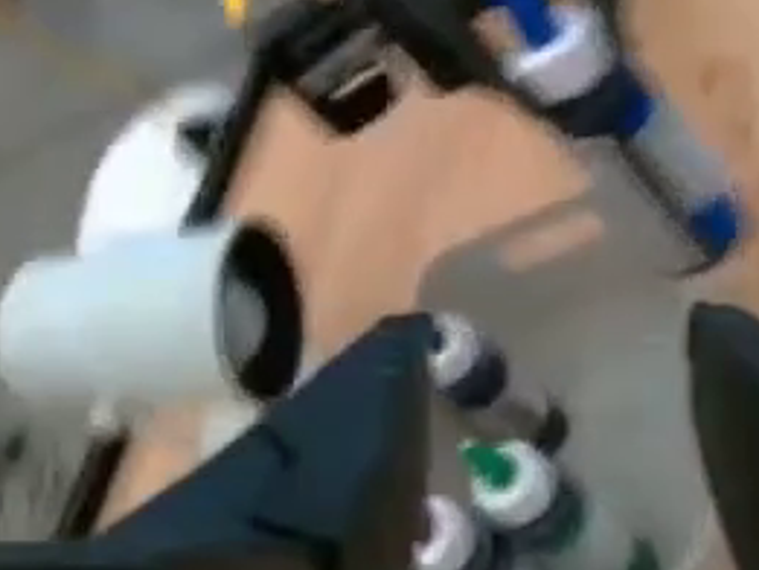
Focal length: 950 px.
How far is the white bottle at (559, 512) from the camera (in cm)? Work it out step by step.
Real span ≈ 3.1 cm
Edges: (527, 551), (579, 489)
Apparent span = √((579 - 527)² + (551 - 489)²) = 81 px
Depth = focal length × real span / apparent span = 950 × 3.1 / 81 = 36.4 cm
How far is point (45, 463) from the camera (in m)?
2.351
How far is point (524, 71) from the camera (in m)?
0.278
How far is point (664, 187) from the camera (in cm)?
29.0
